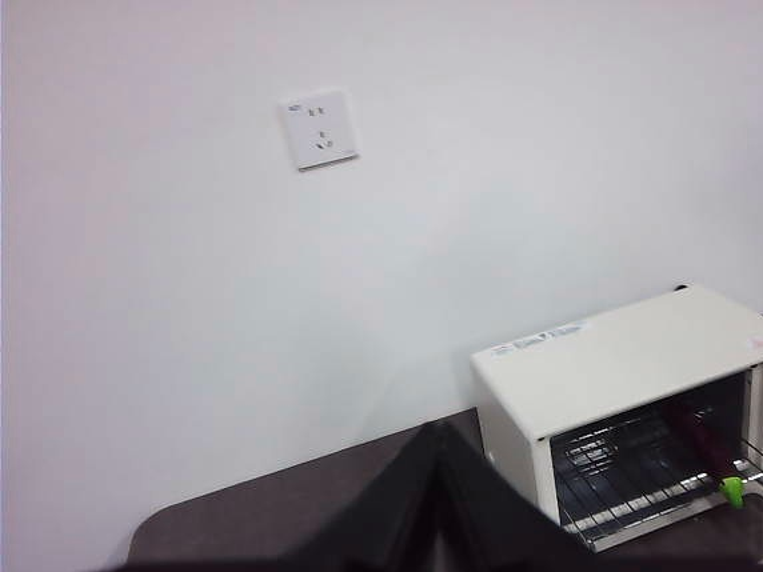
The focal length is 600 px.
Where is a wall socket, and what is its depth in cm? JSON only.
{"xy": [318, 127], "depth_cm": 81.7}
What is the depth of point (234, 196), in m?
0.822
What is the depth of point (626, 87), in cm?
91.8
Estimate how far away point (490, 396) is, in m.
0.756
